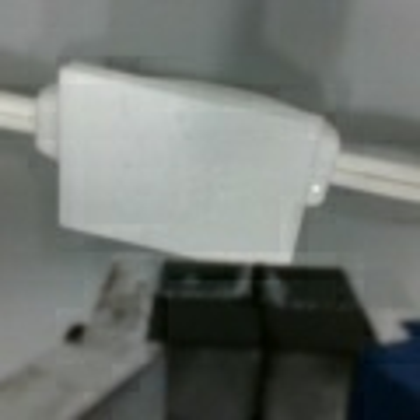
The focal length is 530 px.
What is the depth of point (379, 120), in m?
0.11
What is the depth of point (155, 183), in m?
0.09
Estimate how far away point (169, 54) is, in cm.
10.5
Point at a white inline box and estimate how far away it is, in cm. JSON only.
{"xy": [187, 166], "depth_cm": 9.0}
